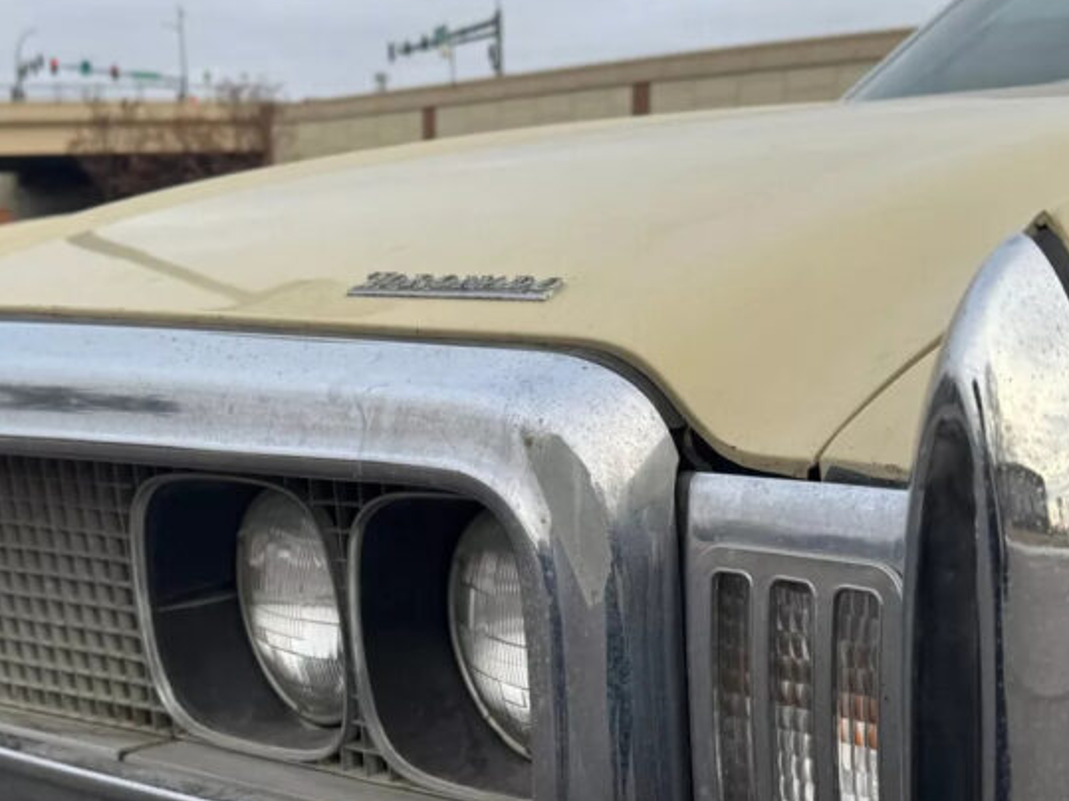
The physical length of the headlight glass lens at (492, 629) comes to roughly 0.5 ft.
